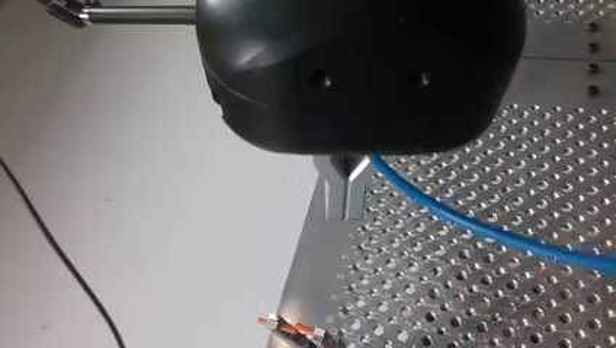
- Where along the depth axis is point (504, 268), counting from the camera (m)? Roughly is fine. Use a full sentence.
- Point (504, 268) sits 0.38 m from the camera.
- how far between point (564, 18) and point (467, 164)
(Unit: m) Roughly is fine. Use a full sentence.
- Point (564, 18) and point (467, 164) are 0.22 m apart.
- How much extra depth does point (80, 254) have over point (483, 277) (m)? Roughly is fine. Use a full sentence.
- In this image, point (80, 254) is behind point (483, 277) by roughly 0.11 m.
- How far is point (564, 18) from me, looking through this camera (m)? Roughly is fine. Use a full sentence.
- Along the camera's viewing axis, point (564, 18) is 0.50 m out.
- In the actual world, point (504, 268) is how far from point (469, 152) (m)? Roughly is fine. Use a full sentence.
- The distance separating point (504, 268) and point (469, 152) is roughly 0.12 m.
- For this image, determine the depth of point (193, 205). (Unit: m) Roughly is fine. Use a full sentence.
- Looking through the camera, point (193, 205) is about 0.49 m away.
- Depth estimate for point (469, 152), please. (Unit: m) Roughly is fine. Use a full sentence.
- Point (469, 152) lies at roughly 0.44 m from the camera.
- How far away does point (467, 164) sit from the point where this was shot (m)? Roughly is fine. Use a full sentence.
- From where the picture was taken, point (467, 164) is about 0.43 m away.
